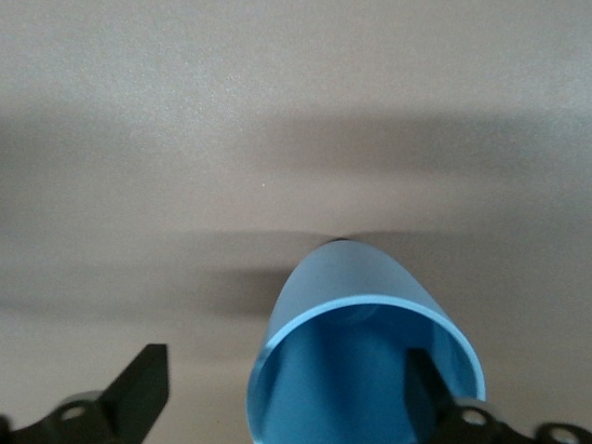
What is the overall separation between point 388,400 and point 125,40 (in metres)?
0.209

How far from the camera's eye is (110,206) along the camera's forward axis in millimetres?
228

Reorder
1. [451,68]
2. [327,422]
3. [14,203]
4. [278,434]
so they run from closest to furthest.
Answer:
[278,434] → [327,422] → [451,68] → [14,203]

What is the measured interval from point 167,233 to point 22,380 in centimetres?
13.1

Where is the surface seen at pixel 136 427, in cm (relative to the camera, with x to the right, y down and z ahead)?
(-4.9, 6.3, 13.1)

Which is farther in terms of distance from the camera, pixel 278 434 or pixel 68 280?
pixel 68 280

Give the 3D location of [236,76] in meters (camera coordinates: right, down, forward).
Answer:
(-0.030, -0.073, 0.209)

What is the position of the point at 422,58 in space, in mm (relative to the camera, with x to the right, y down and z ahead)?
(63, -81, 203)

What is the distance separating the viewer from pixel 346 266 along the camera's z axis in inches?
6.76

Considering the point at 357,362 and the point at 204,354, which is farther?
the point at 204,354

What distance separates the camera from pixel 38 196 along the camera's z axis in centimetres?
22.8

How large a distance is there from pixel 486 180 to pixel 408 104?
0.058 metres

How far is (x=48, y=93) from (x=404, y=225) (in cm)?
19.6

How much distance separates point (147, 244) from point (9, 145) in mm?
86

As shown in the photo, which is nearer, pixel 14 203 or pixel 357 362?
pixel 357 362

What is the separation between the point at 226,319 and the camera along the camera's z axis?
0.241 m

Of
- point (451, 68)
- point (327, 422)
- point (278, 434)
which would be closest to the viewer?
point (278, 434)

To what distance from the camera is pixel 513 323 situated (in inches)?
9.29

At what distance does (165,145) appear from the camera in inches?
8.59

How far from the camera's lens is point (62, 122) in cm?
21.8

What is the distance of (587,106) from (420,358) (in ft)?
0.536

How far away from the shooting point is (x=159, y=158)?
0.220 metres

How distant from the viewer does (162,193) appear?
8.84 inches
